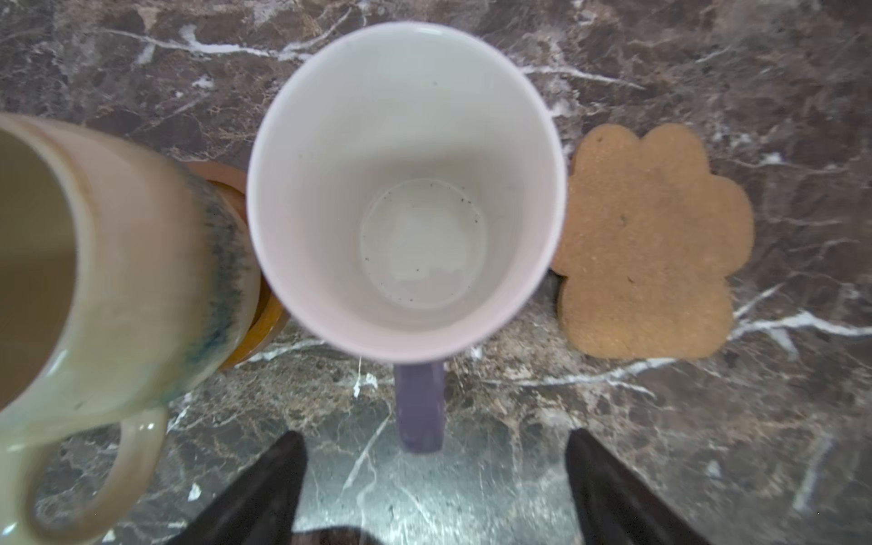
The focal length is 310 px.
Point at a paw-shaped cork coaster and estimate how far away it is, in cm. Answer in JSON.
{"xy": [658, 228], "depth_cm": 16.6}
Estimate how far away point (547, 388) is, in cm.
16.9
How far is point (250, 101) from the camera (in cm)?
18.5
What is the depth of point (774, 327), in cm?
16.8
